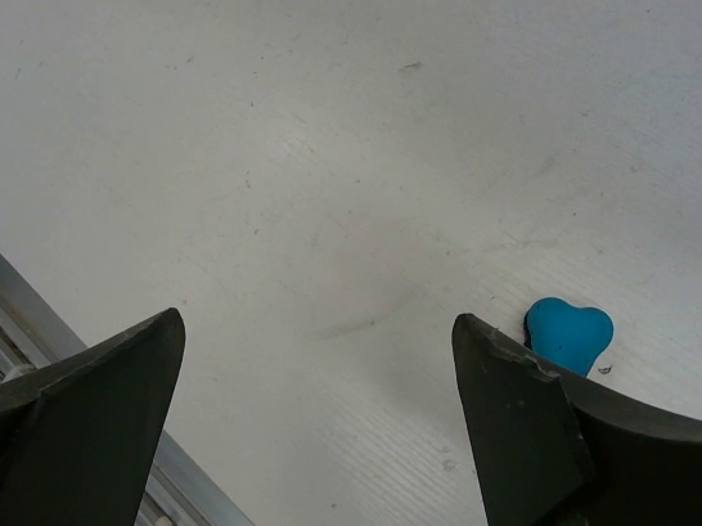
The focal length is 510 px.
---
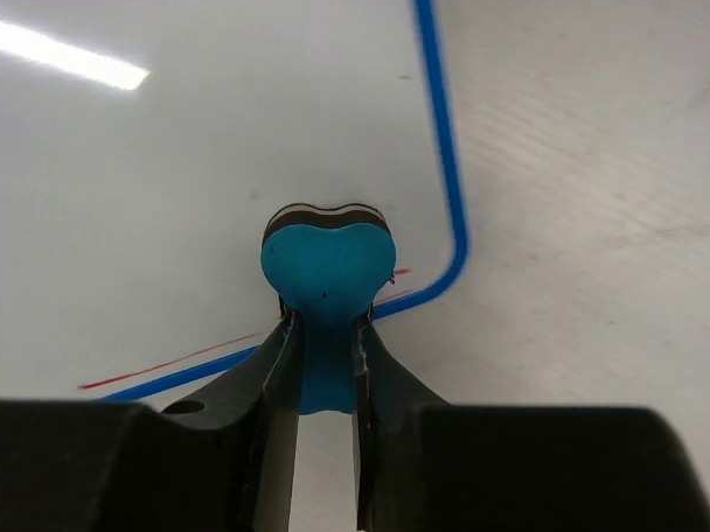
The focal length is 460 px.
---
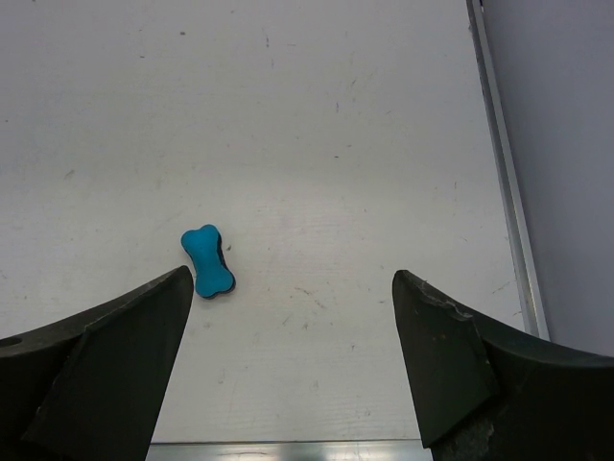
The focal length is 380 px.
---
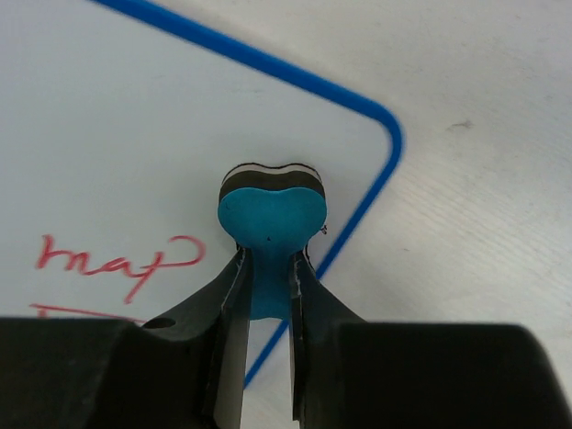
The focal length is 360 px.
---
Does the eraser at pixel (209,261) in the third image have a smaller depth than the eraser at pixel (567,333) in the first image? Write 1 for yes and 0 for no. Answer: 0
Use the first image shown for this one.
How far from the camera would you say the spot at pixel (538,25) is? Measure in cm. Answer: 30.0
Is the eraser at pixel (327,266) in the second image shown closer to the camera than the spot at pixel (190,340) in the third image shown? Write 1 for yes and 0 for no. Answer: 1
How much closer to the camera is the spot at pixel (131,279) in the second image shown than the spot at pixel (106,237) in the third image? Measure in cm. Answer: 20.1
